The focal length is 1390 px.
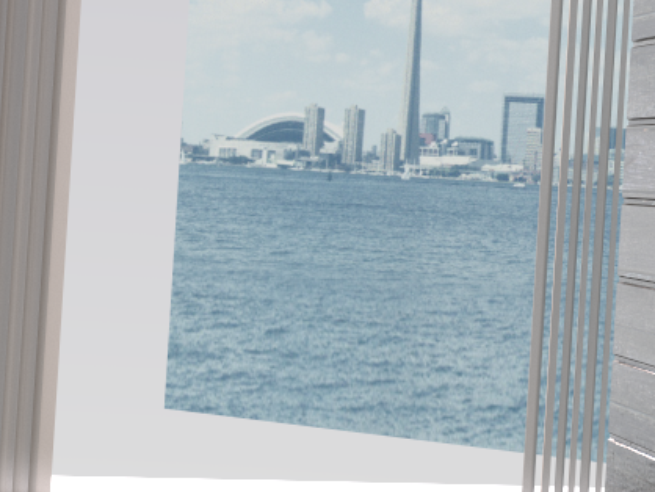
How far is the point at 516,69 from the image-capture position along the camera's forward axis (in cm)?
3145

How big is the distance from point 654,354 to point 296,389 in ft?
102

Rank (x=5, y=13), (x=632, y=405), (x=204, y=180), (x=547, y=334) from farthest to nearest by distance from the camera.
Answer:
(x=204, y=180) → (x=547, y=334) → (x=5, y=13) → (x=632, y=405)

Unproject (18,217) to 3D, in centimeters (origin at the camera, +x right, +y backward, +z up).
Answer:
(-56, -248, 5)

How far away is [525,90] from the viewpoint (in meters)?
31.4

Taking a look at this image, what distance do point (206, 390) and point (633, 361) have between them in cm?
3183

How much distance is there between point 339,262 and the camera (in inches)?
1287

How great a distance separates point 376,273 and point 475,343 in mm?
2757

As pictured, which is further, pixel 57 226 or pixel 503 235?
pixel 503 235

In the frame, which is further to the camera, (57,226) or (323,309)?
(323,309)

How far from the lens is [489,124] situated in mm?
31639

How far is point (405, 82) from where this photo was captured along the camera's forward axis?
3213 cm

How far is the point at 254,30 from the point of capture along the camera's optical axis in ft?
109

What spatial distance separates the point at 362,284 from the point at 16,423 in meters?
30.1

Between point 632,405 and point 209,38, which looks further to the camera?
point 209,38

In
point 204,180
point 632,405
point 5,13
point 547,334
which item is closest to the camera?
point 632,405

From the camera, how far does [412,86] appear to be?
32106 millimetres

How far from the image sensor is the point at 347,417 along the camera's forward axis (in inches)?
1290

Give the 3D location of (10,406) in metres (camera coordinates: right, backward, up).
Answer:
(-0.57, -2.50, -0.29)

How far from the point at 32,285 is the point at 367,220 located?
30021mm

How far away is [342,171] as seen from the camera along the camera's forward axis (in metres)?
32.6

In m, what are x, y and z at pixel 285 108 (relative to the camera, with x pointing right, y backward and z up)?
(-0.99, -32.95, 3.27)

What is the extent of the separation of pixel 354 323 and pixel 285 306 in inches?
67.7
